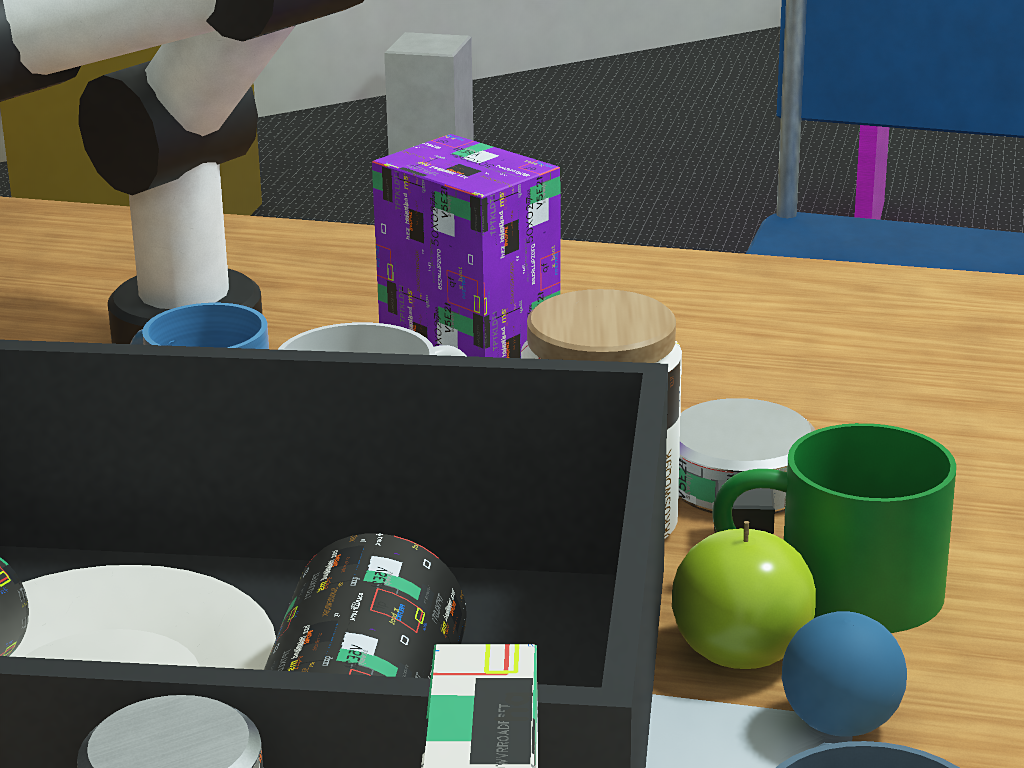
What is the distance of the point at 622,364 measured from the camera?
1037 millimetres

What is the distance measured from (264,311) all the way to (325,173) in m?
3.047

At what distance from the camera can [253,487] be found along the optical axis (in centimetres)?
108.2

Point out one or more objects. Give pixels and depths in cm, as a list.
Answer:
- ball (844,674): 92.2 cm

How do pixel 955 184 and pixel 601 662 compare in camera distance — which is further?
pixel 955 184

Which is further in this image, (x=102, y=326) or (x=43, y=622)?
(x=102, y=326)

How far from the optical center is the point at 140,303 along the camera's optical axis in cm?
132.9

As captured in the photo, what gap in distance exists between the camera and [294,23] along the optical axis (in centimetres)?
116.7

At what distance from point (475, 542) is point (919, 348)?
39.2 centimetres

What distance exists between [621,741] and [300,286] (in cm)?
71.8

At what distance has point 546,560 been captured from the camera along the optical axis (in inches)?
42.57

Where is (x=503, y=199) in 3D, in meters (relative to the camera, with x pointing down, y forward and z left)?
(-0.102, 1.143, 0.005)

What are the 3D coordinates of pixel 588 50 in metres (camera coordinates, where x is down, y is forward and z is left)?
(-0.822, 5.116, -0.189)

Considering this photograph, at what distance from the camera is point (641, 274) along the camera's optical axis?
1451 millimetres

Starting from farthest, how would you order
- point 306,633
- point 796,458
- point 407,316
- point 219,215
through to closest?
point 219,215
point 407,316
point 796,458
point 306,633

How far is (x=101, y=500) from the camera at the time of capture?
1096 mm

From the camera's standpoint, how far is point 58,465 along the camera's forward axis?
109.0cm

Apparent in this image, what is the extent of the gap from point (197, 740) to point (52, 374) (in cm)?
36.4
